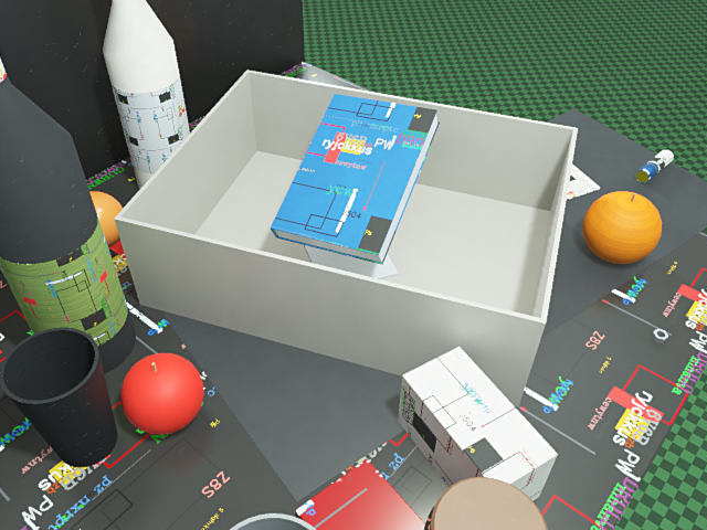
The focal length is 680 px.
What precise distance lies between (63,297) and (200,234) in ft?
0.789

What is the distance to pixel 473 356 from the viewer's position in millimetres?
602

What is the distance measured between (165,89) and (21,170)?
293mm

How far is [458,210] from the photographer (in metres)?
0.831

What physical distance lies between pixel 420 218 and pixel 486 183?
95 millimetres

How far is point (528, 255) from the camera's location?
77.5 centimetres

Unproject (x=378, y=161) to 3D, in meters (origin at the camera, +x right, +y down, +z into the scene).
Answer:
(0.026, -0.107, 0.703)

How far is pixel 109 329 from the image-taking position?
2.054 feet

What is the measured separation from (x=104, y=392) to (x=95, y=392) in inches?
0.76

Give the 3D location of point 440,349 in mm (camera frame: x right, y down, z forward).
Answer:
(78, 76, 611)

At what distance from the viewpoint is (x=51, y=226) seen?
1.715ft

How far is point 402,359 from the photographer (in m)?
0.638

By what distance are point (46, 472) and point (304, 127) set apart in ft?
1.632

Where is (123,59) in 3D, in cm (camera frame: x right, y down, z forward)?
(-24.4, -21.8, 71.2)

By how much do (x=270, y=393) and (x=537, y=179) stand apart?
409 mm

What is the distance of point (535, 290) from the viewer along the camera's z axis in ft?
2.412

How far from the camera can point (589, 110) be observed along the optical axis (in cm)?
257.9

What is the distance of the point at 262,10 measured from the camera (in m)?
0.989
